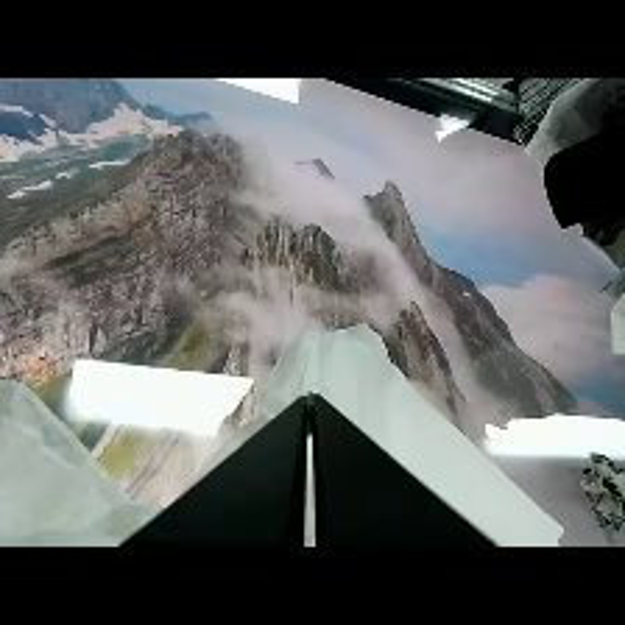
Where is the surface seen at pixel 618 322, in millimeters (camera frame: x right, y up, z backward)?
(521, 1, -1069)

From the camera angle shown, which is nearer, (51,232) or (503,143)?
(51,232)

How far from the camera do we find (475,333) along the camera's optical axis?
94.3cm

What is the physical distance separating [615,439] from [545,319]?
0.657 ft

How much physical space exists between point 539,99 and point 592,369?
1.590ft

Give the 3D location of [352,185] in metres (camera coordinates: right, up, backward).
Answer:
(0.087, 0.195, -0.950)

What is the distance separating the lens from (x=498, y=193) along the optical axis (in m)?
1.101

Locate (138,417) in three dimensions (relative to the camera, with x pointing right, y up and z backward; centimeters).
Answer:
(-15.2, -9.4, -66.7)

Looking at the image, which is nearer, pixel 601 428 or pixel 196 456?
pixel 196 456

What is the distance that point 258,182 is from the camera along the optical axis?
87.0 cm

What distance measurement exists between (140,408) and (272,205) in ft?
1.087

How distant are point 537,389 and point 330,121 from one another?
489mm

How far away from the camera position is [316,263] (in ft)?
2.828

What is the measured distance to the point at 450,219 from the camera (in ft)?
3.347

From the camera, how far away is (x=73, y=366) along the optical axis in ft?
2.157

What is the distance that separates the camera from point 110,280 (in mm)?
715

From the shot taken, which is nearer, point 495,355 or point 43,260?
point 43,260

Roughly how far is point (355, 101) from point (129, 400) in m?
0.612

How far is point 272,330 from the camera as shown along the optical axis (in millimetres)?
786

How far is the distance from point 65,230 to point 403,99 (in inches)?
25.00

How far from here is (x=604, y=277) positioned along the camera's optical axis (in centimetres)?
113.9
